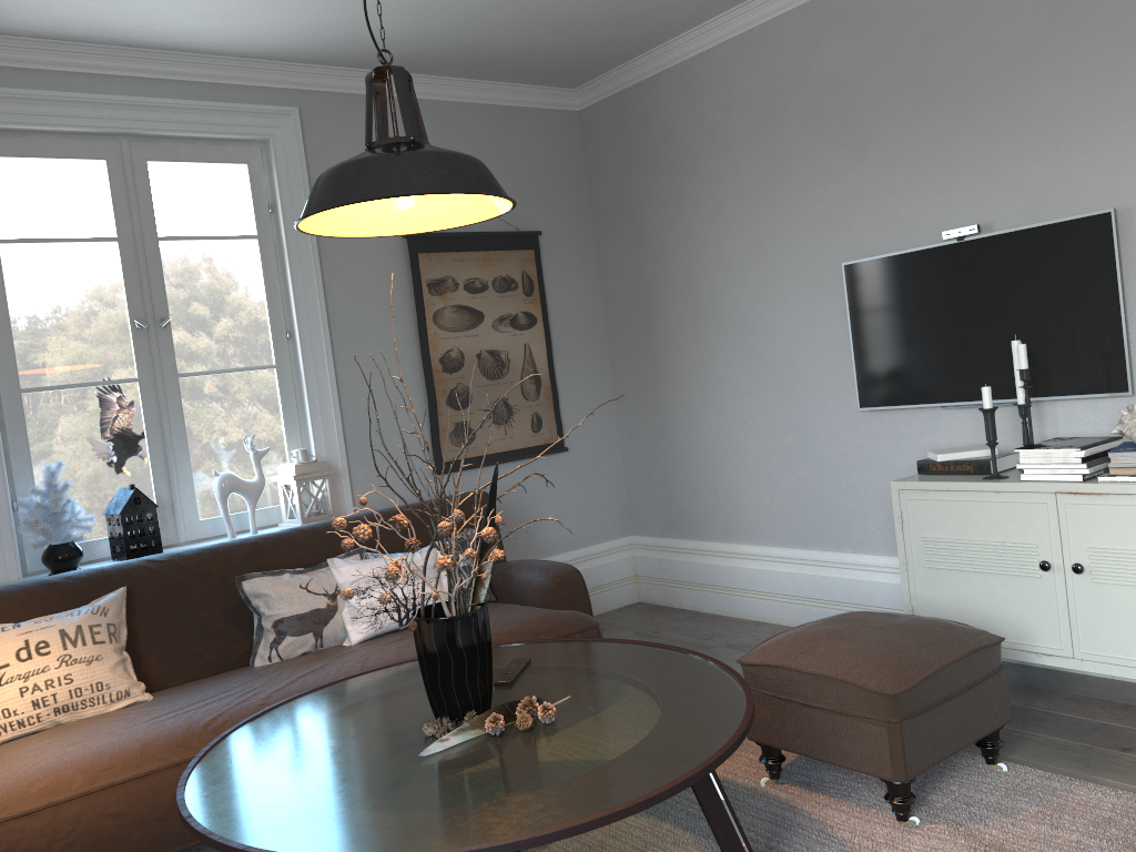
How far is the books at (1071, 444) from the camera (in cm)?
306.5
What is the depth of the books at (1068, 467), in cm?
305.9
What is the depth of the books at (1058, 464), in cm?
307.0
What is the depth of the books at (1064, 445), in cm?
305.9
